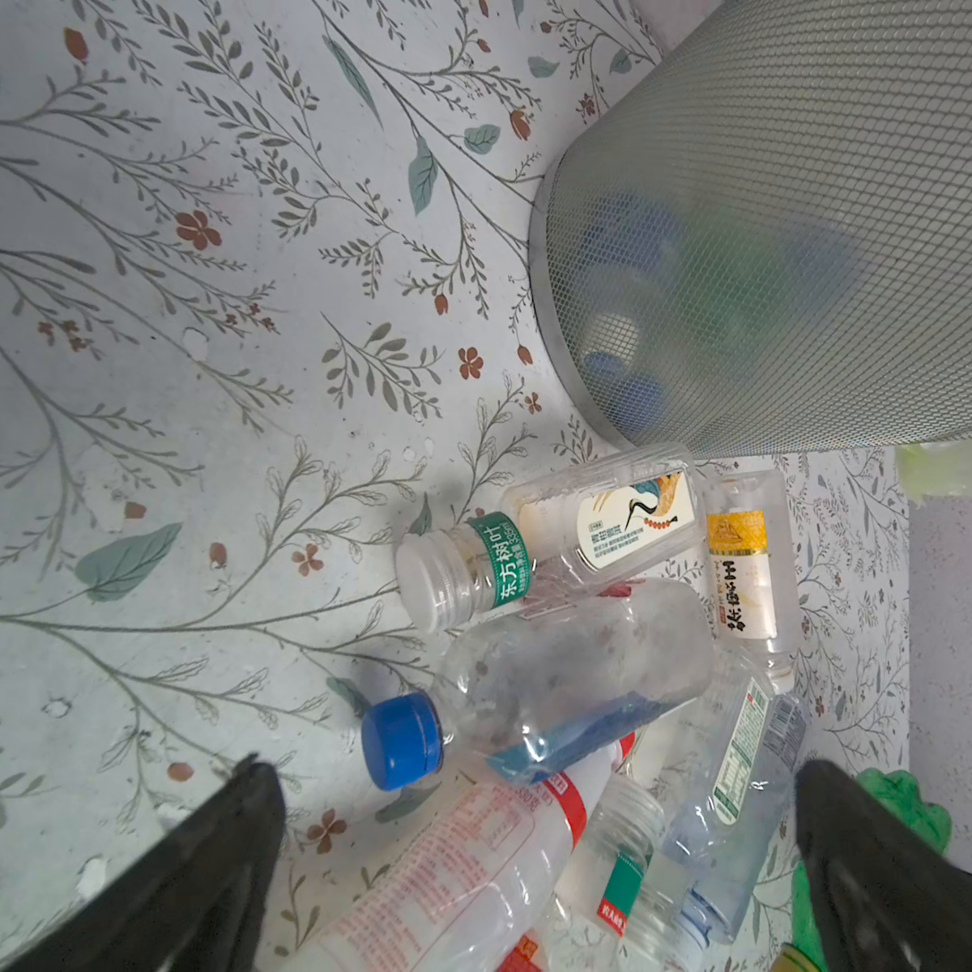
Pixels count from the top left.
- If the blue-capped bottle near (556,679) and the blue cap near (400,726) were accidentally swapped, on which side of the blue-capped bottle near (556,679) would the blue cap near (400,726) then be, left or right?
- right
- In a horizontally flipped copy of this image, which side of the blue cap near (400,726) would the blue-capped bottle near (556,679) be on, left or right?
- left
